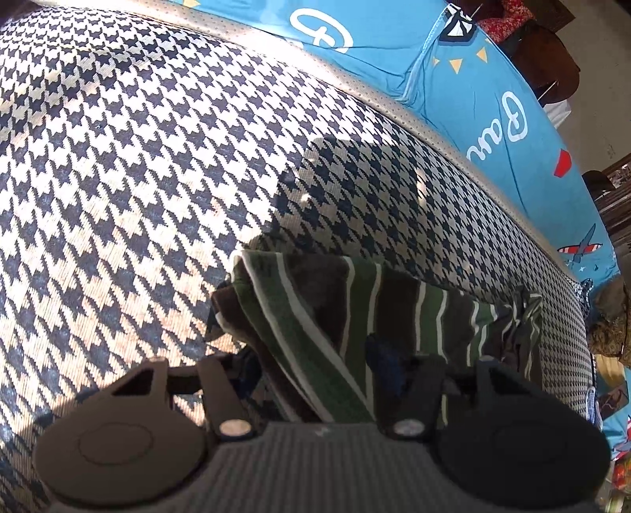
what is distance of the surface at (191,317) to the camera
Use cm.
14.2 cm
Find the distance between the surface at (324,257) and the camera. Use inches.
7.0 in
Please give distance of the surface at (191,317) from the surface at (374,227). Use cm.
15.3 cm
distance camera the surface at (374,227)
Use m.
0.231 m
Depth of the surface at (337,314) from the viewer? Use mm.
177 mm
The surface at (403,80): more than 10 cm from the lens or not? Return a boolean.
true
